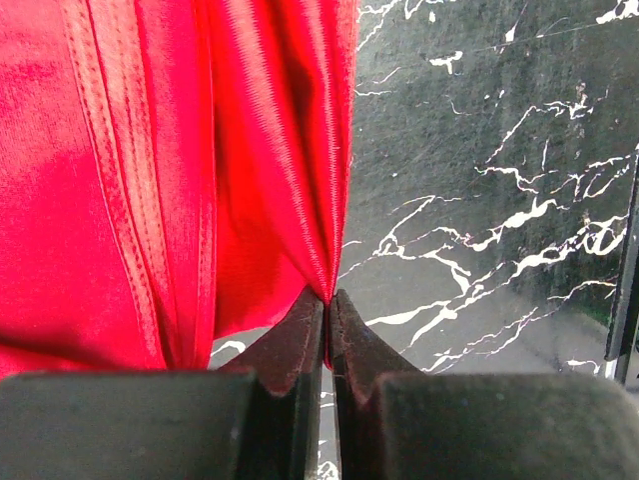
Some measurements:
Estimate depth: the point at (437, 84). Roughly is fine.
19 centimeters
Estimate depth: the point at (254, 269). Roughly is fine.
18 centimeters
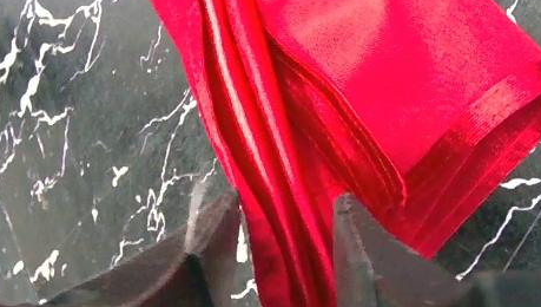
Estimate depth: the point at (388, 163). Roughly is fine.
15 centimeters
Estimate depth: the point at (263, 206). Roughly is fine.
16 centimeters
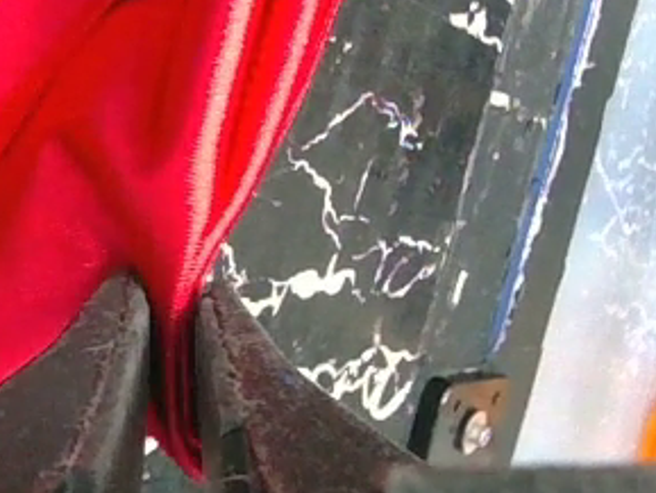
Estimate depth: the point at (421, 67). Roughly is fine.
33 centimeters
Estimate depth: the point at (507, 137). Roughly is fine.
40 centimeters
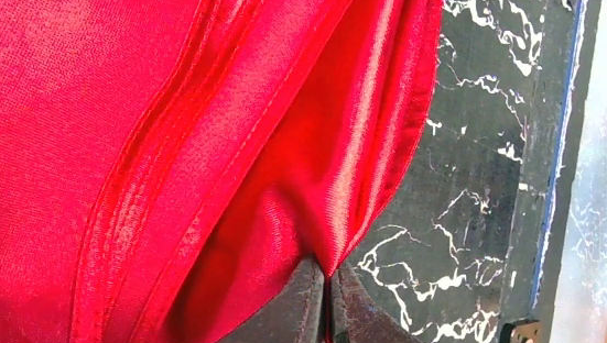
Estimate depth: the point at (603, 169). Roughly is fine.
52 centimeters
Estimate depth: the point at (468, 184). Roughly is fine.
31 centimeters
